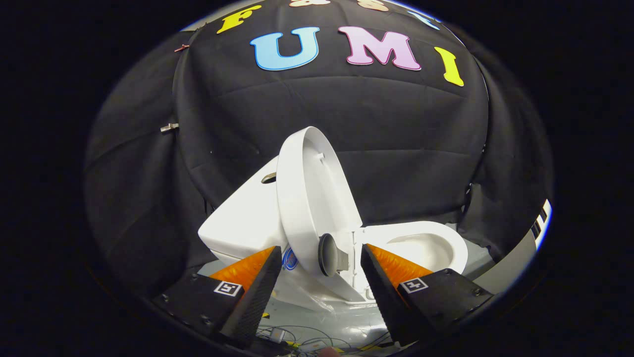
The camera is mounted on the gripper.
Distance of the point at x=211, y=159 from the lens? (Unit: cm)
77.3 cm

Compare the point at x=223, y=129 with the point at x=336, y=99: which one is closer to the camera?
the point at x=336, y=99

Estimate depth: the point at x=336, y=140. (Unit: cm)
68.8 cm

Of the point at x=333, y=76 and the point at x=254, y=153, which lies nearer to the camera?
the point at x=333, y=76

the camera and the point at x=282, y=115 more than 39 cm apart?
yes

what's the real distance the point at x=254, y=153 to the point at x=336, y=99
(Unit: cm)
49.0 cm

